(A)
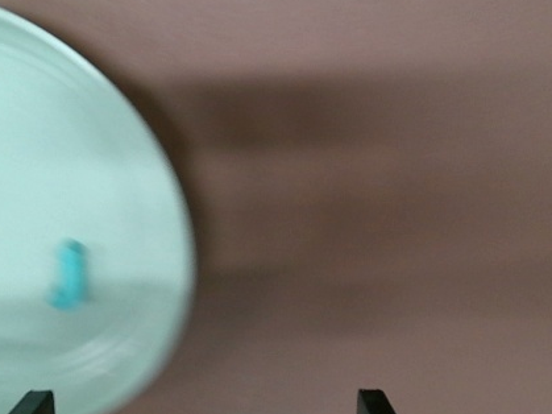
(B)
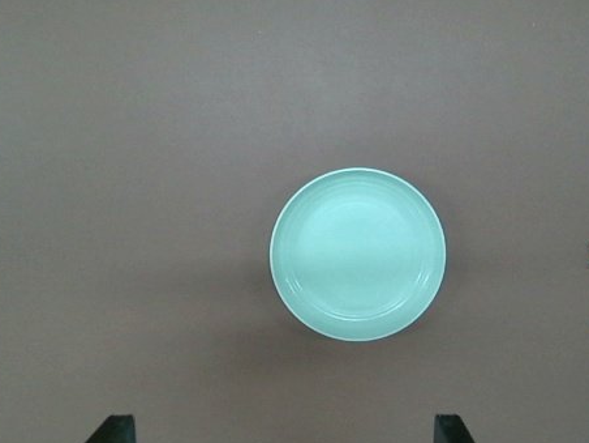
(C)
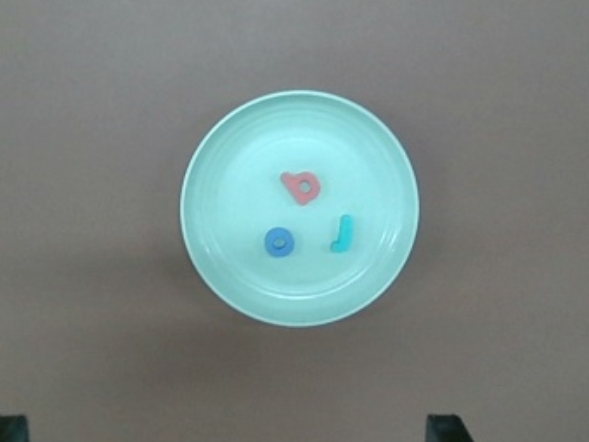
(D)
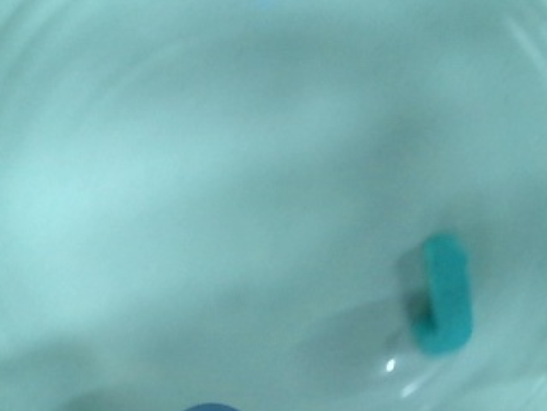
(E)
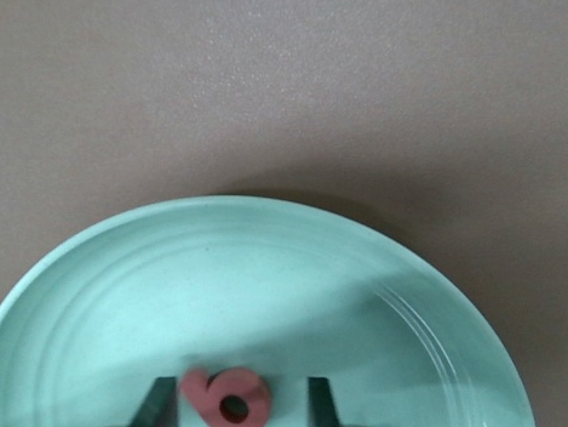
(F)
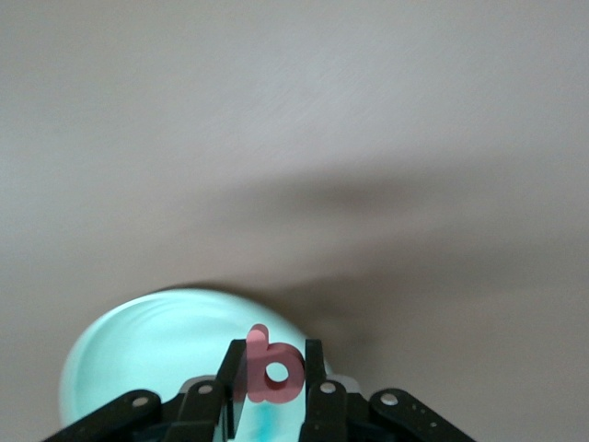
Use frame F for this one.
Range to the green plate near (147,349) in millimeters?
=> 264 millimetres
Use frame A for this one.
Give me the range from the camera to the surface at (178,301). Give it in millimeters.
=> 210 millimetres
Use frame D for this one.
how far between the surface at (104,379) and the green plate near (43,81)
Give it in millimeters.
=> 83 millimetres
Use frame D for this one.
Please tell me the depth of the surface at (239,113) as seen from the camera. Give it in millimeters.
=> 156 millimetres
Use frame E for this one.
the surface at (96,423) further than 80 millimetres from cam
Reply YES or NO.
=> YES
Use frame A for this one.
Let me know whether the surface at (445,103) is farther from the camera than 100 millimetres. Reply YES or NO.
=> YES
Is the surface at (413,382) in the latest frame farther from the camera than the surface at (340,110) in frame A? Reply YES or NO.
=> YES
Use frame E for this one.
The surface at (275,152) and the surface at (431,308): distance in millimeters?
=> 72 millimetres
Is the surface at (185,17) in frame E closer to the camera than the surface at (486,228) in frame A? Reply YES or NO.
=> YES
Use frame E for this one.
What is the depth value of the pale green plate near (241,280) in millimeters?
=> 163 millimetres
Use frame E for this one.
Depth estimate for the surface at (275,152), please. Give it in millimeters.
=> 162 millimetres
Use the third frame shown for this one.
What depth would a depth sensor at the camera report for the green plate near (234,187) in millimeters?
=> 569 millimetres
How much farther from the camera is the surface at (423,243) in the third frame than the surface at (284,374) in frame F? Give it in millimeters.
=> 421 millimetres
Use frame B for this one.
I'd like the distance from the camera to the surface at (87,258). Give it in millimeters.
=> 606 millimetres
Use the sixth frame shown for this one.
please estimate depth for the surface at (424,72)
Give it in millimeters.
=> 212 millimetres
